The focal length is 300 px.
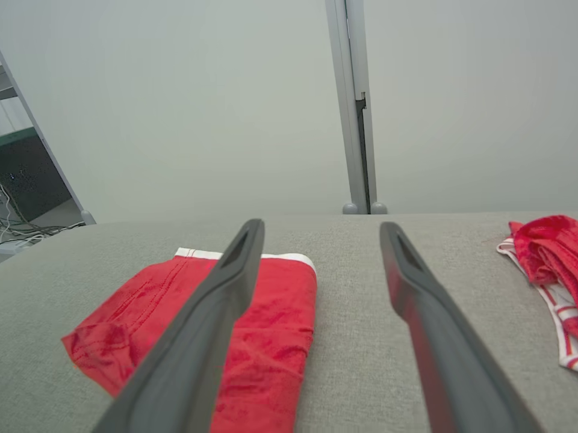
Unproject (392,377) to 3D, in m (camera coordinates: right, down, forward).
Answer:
(0.073, 0.115, 0.202)

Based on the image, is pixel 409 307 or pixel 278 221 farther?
pixel 278 221

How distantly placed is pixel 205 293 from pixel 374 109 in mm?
630

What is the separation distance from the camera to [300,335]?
0.217 m

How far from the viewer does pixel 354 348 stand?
0.756ft

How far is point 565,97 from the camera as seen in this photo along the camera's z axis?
47.5 centimetres

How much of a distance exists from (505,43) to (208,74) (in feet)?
2.050

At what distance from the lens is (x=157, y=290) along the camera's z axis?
265mm

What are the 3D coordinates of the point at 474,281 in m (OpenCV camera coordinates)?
(0.176, 0.062, 0.263)

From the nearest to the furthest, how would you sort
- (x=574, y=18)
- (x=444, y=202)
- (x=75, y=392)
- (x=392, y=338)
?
(x=392, y=338)
(x=75, y=392)
(x=574, y=18)
(x=444, y=202)

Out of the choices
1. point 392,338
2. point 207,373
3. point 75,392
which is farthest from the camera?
point 75,392

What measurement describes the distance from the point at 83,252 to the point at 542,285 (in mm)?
623

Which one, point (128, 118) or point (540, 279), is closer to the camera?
point (540, 279)

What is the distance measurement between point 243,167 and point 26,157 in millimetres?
1941

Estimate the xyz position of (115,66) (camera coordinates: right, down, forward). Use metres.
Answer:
(-0.443, -0.386, 0.798)

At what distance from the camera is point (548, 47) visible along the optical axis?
17.81 inches

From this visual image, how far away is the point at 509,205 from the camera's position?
0.606 meters

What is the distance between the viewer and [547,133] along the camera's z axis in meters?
0.514

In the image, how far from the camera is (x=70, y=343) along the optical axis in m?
0.205

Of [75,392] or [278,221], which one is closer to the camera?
[75,392]

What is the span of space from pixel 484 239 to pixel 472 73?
37.8cm

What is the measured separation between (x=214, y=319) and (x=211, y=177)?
0.835 m

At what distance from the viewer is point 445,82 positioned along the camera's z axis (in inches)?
21.28
